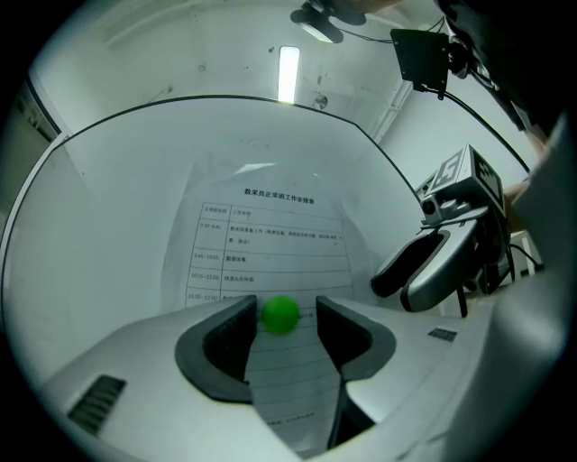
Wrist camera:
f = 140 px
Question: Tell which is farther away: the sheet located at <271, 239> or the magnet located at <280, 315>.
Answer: The sheet

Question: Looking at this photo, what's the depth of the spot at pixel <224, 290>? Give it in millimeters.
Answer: 97 mm

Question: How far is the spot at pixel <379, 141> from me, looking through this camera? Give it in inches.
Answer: 76.9 in

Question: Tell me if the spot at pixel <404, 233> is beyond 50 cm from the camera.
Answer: No

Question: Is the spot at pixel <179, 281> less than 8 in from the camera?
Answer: Yes

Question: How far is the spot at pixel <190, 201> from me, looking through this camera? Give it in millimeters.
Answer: 117 mm

